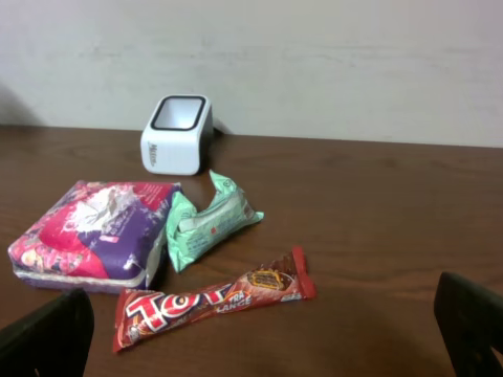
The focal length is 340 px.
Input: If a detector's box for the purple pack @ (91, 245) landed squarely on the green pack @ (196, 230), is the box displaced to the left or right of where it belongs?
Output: Right
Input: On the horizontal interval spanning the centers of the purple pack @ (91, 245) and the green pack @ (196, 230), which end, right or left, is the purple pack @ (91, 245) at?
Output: Left
